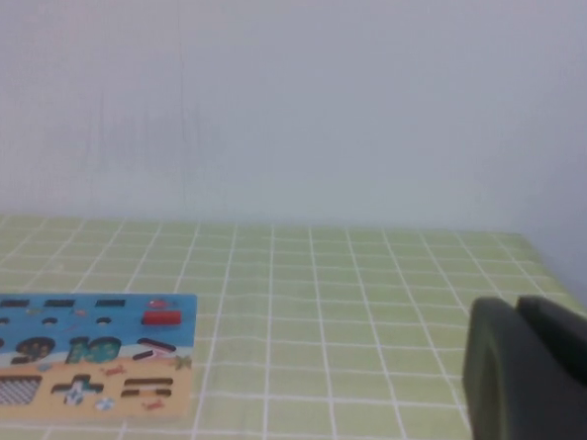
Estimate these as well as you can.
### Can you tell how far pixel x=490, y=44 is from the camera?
0.687 meters

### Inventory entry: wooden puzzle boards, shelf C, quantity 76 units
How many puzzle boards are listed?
The entry lists 76 units of wooden puzzle boards.

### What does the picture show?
A colourful blue and tan board with dark shapes and a red piece lies on a pale green surface marked with a grid of lighter lines, in front of a plain pale wall.

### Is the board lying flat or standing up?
The board is lying flat on the surface.

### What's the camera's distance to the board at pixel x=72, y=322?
0.516 meters

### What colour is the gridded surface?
Pale green.

